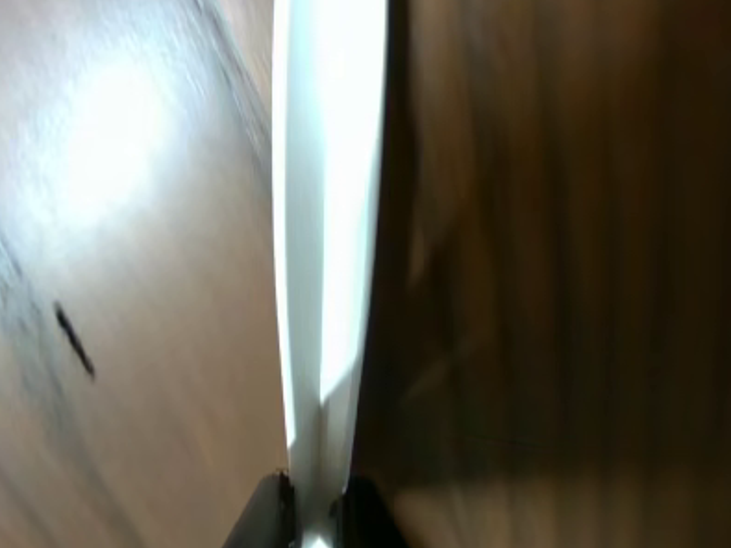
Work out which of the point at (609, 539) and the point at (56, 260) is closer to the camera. point at (56, 260)
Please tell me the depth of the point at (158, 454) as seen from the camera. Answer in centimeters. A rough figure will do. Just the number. 10
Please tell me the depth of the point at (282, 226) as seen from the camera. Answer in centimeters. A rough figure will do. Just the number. 7
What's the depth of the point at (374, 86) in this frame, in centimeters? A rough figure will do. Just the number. 7
